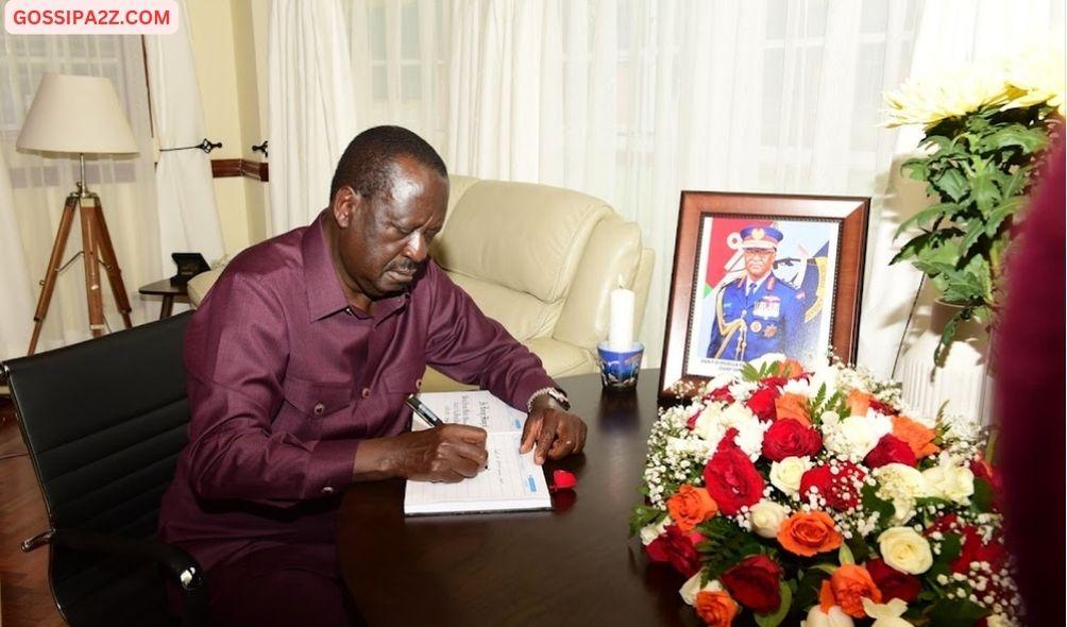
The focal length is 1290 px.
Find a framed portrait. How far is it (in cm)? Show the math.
Position in the image: (762, 281)
Edge pixels: (663, 340), (866, 221)
Size in the image = sqrt((866 - 663)**2 + (340 - 221)**2) = 235 px
Real size ~ 40.4 cm
Depth = focal length * real size / size in the image = 1290 * 40.4 / 235 = 221.8 cm
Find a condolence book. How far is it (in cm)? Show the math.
Position in the image: (501, 472)
Edge pixels: (469, 391), (492, 511)
Size in the image = sqrt((492 - 469)**2 + (511 - 391)**2) = 122 px
Real size ~ 18.9 cm
Depth = focal length * real size / size in the image = 1290 * 18.9 / 122 = 199.8 cm
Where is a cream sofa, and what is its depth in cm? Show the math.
Position in the image: (535, 266)
Edge pixels: (196, 278), (649, 278)
Size in the image = 649 - 196 = 453 px
Real size ~ 110.9 cm
Depth = focal length * real size / size in the image = 1290 * 110.9 / 453 = 315.8 cm
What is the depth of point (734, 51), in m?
3.123
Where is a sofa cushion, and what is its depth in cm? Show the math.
Position in the image: (519, 236)
Edge pixels: (436, 240), (610, 213)
Size in the image = sqrt((610 - 436)**2 + (240 - 213)**2) = 176 px
Real size ~ 44.1 cm
Depth = focal length * real size / size in the image = 1290 * 44.1 / 176 = 323.2 cm
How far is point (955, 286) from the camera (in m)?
2.011
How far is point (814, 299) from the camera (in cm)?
217.7
